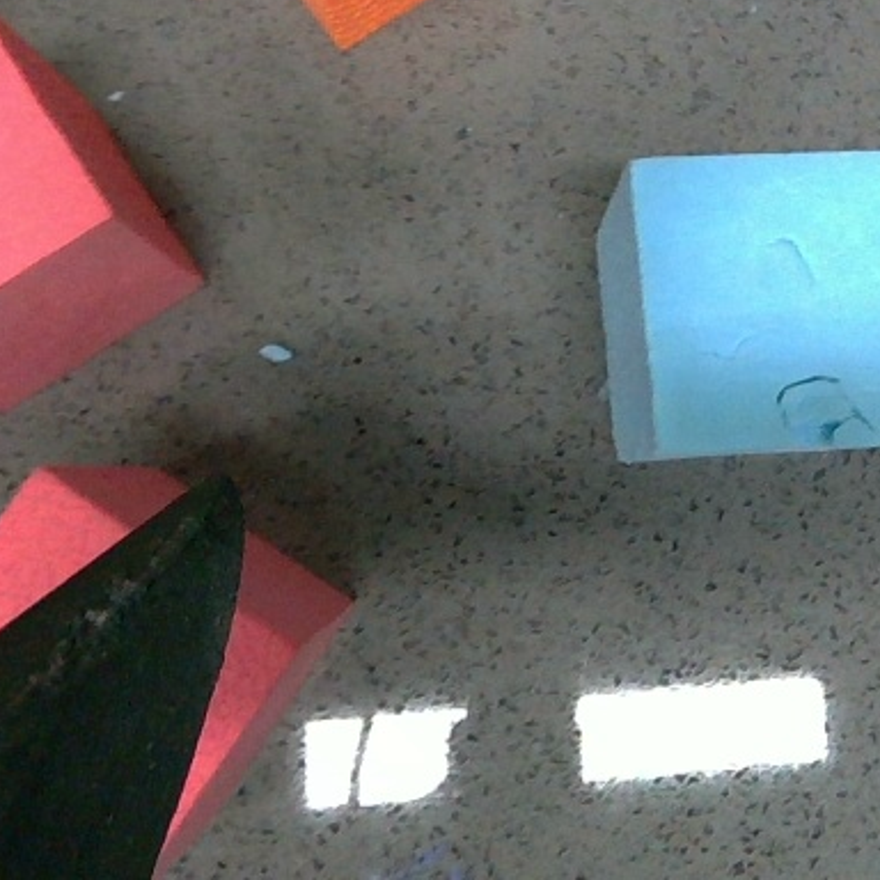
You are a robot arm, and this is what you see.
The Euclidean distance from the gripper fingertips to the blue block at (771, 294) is 8.8 cm.
